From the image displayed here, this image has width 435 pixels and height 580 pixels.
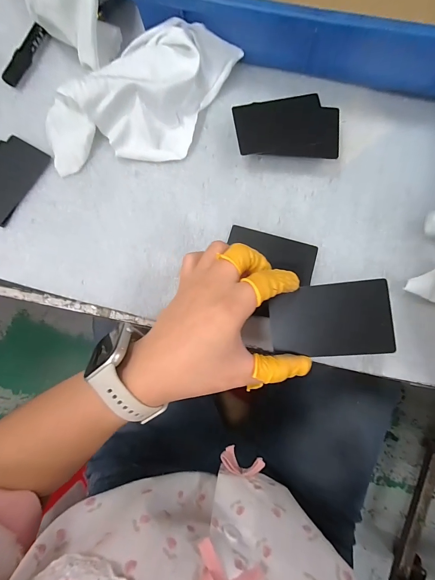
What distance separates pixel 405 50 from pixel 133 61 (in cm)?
24.8

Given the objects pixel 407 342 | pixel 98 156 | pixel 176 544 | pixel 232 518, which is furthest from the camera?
pixel 98 156

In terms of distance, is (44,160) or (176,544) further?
(44,160)

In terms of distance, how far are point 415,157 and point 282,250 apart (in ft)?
0.536

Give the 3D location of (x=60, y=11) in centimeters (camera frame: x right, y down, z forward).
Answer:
(-14.9, -26.5, 28.2)

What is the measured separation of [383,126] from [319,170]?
83 millimetres

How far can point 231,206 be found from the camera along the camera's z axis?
0.295 metres

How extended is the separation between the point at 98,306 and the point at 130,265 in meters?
0.050

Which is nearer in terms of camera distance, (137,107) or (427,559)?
(137,107)

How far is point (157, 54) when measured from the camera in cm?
28.7

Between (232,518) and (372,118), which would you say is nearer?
(232,518)

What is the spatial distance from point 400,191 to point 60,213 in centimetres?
33.6

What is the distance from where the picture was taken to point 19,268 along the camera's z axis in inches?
11.39

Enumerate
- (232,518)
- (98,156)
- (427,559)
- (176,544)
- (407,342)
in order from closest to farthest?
(176,544), (232,518), (407,342), (98,156), (427,559)

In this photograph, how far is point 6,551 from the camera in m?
0.185

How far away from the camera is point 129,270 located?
11.30 inches

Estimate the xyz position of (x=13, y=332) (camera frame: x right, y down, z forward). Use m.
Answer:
(-0.714, 0.150, 1.040)

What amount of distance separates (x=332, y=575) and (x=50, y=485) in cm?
21.4

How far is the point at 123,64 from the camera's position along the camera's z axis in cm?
28.9

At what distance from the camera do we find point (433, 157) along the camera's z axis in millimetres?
294

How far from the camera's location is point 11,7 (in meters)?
0.334

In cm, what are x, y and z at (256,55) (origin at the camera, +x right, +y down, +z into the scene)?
(4.0, -23.8, 30.1)

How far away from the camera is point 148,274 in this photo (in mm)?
286
